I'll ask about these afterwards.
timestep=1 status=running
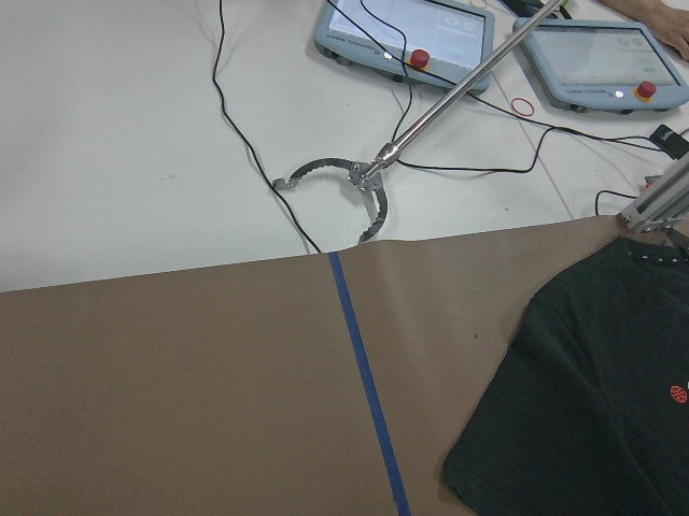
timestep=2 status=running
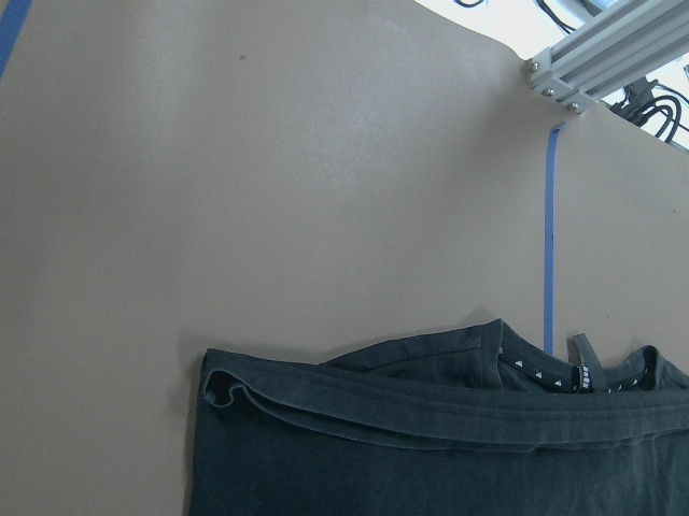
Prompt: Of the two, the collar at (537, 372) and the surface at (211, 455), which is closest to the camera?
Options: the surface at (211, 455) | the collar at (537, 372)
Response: the surface at (211, 455)

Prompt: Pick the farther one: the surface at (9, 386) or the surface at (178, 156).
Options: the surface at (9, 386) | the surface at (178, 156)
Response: the surface at (178, 156)

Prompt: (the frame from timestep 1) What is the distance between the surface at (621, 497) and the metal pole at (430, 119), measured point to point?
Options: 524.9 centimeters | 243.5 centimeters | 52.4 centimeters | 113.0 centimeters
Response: 52.4 centimeters

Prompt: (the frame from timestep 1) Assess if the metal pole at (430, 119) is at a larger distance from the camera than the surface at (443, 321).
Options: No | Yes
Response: Yes

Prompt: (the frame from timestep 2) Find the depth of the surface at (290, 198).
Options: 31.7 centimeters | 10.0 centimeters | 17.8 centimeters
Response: 31.7 centimeters

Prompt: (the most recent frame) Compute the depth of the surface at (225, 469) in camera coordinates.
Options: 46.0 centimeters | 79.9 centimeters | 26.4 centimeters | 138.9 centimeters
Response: 26.4 centimeters

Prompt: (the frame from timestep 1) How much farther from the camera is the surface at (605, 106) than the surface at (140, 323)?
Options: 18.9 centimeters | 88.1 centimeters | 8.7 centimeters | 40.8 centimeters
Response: 40.8 centimeters

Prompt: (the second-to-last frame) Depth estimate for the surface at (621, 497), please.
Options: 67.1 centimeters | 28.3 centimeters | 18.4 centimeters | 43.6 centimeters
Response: 43.6 centimeters

